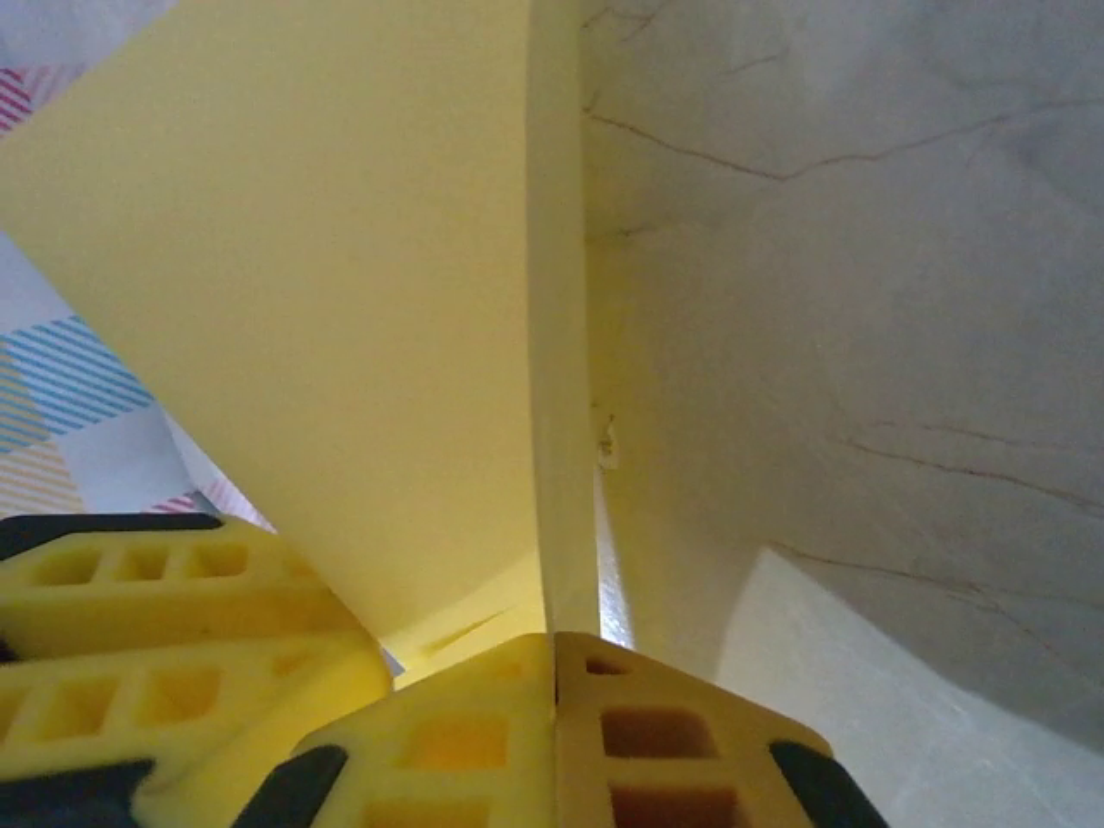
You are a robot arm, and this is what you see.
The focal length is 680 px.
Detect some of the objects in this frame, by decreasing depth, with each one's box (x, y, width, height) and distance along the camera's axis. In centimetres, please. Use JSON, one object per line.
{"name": "colorful checkered cloth", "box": [0, 62, 271, 466], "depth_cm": 54.7}
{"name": "yellow board", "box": [0, 518, 359, 143], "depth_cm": 11.0}
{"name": "yellow board", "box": [0, 633, 390, 174], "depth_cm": 9.8}

